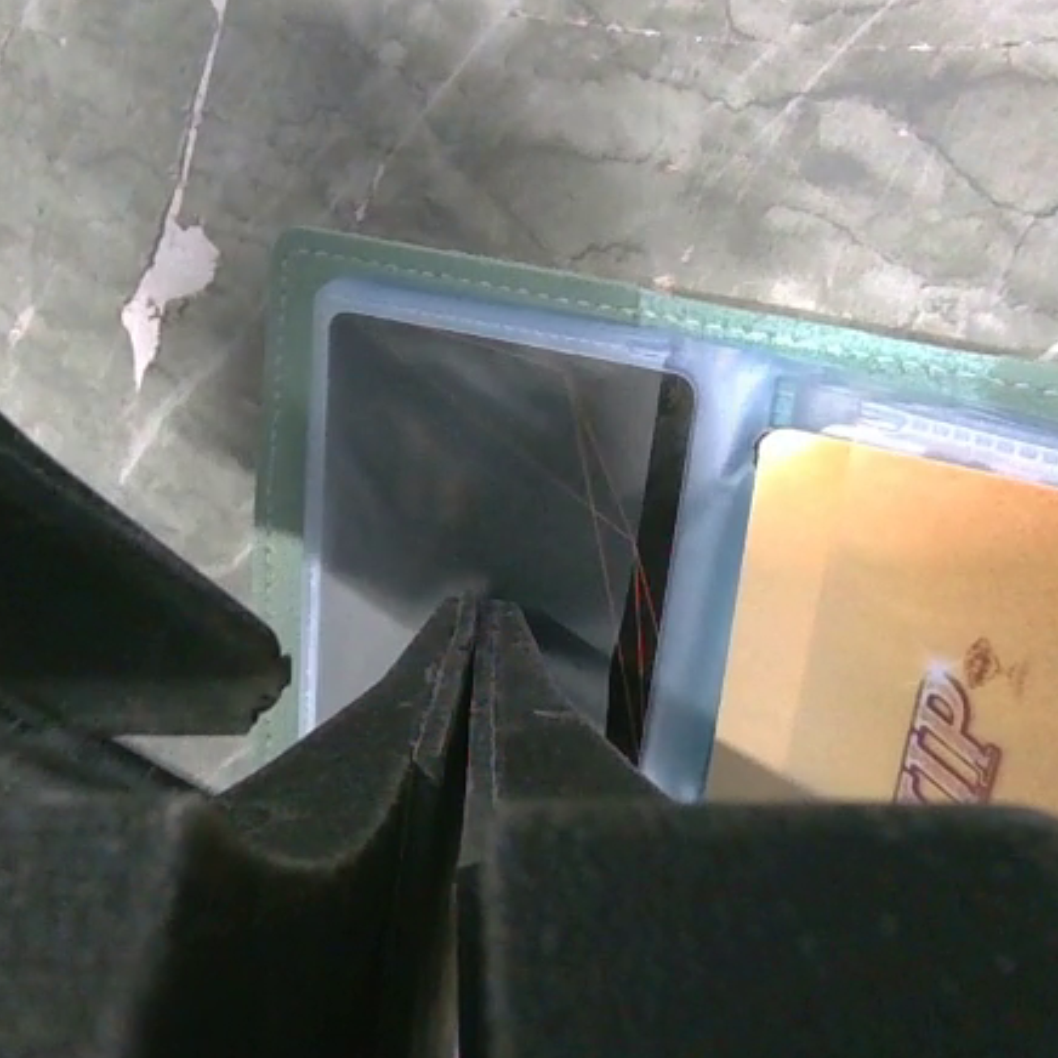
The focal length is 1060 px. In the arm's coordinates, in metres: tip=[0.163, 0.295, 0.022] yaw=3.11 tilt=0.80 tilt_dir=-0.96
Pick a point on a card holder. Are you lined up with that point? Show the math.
Card holder: at (438, 348)
Going straight down, the gripper lands at: (520, 598)
Gap right in the image ≈ -0.013 m
Gap up in the image ≈ 0.038 m
Image right, in the arm's axes = (cos(yaw), sin(yaw)) = (cos(3.11), sin(3.11)) = (-1.000, 0.032)
Image up, in the arm's axes = (-sin(yaw), cos(yaw)) = (-0.032, -1.000)
Move = gap right · image right + gap up · image up = -0.013 · (-1.000, 0.032) + 0.038 · (-0.032, -1.000) = (0.012, -0.038) m
Target = tip + move = (0.163, 0.295) + (0.012, -0.038) = (0.175, 0.257) m
Length of the move = √(0.012² + (-0.038)²) = 0.040 m
Lined up (within 0.02 m)? 0.040 ≥ 0.02, so no
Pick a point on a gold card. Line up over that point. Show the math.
Gold card: at (1017, 641)
Going straight down, the gripper lands at: (520, 598)
Gap right in the image ≈ 0.069 m
Gap up in the image ≈ 0.009 m, after correcting for the viewing angle (in raw pixels, the point is below the landing spot)
Image right, in the arm's axes = (cos(yaw), sin(yaw)) = (cos(3.11), sin(3.11)) = (-1.000, 0.032)
Image up, in the arm's axes = (-sin(yaw), cos(yaw)) = (-0.032, -1.000)
Move = gap right · image right + gap up · image up = 0.069 · (-1.000, 0.032) + 0.009 · (-0.032, -1.000) = (-0.069, -0.007) m
Target = tip + move = (0.163, 0.295) + (-0.069, -0.007) = (0.094, 0.288) m
Length of the move = √((-0.069)² + (-0.007)²) = 0.069 m
Lined up to begin with (within 0.02 m)? 0.069 ≥ 0.02, so no
